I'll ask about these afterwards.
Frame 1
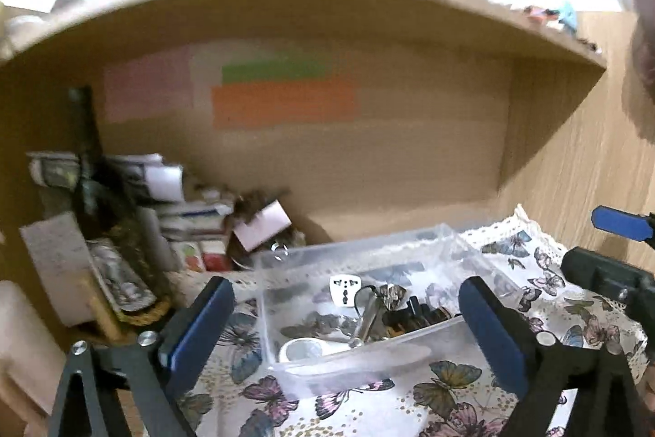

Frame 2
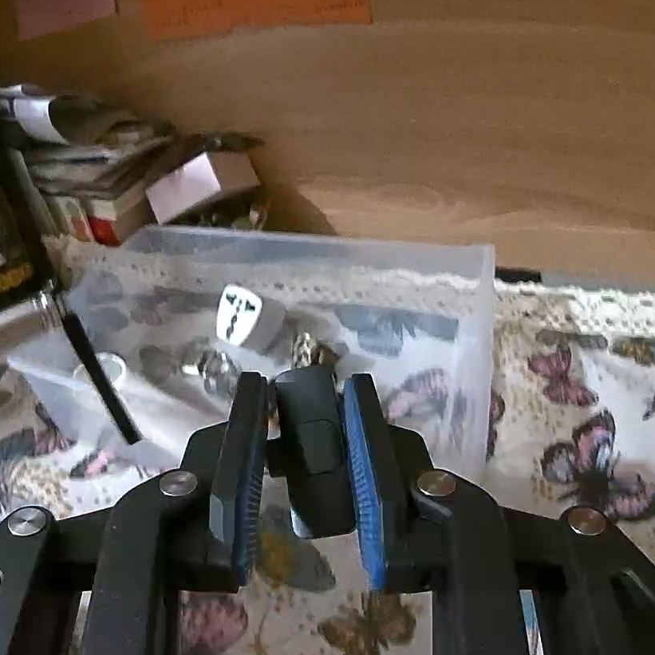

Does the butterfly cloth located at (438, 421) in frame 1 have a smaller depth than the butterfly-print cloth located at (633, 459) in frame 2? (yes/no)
yes
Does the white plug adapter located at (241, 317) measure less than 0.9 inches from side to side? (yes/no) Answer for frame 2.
no
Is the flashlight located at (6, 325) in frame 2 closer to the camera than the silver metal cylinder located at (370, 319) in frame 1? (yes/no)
yes
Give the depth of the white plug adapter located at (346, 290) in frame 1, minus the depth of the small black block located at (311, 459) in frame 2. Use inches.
8.0 inches
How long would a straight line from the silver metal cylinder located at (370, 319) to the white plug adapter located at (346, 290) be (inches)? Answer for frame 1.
1.8 inches
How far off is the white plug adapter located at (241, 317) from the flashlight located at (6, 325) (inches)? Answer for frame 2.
7.0 inches
